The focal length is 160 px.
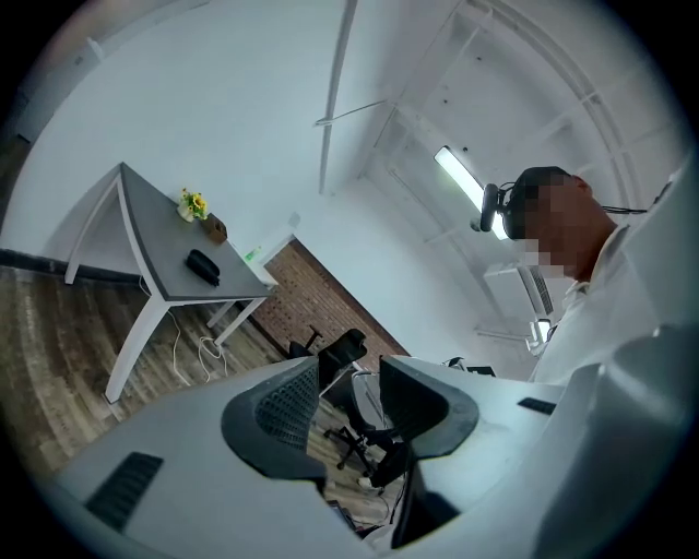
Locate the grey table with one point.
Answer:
[164,236]

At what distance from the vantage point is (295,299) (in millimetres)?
2433

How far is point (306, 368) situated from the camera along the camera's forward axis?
0.079m

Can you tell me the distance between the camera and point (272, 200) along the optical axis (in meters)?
1.599

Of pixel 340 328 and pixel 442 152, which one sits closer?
pixel 442 152

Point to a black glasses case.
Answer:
(201,266)

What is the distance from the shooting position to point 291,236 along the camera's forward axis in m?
2.385

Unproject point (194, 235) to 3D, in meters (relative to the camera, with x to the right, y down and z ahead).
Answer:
(-0.897, -0.258, 0.756)

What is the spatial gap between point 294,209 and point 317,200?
18.98 inches

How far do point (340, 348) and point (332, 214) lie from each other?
1.943m

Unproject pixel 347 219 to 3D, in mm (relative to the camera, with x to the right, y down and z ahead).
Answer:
(16, -928, 2511)

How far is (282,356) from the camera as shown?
7.428 ft

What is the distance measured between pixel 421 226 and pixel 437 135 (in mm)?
1412

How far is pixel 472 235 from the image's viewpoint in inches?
80.13

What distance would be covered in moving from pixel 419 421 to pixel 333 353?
1.993m

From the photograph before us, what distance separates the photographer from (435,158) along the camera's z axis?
136.8cm

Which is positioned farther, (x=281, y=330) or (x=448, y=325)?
(x=448, y=325)

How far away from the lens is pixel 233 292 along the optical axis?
745mm

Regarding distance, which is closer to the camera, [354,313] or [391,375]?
[391,375]
